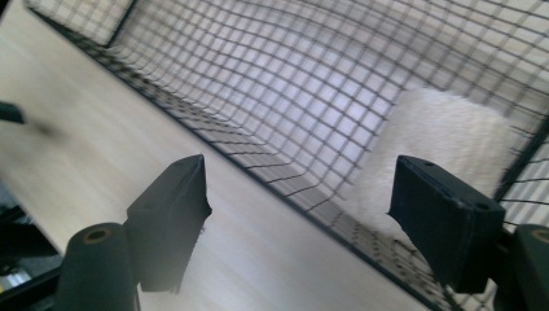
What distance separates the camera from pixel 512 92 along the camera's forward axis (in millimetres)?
177

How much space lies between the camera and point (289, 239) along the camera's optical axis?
0.214 meters

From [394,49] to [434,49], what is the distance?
26 millimetres

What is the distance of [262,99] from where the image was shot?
9.26 inches

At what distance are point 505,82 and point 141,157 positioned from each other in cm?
29.4

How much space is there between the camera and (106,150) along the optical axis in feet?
0.939

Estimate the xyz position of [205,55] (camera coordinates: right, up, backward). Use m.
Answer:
(-0.064, 0.093, -0.261)

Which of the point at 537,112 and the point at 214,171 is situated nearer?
the point at 537,112

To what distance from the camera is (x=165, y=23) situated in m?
0.282

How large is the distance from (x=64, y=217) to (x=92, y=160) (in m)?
0.068

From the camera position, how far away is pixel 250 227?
22.5 cm

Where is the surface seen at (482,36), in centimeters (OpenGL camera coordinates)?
(13.9, 7.9, -18.6)

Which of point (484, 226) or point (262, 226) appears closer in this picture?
point (484, 226)

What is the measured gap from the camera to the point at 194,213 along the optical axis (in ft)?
0.286

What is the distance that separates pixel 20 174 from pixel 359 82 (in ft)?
1.265

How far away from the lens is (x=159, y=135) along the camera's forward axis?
0.266 metres

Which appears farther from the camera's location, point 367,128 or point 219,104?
point 219,104

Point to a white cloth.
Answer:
(433,148)
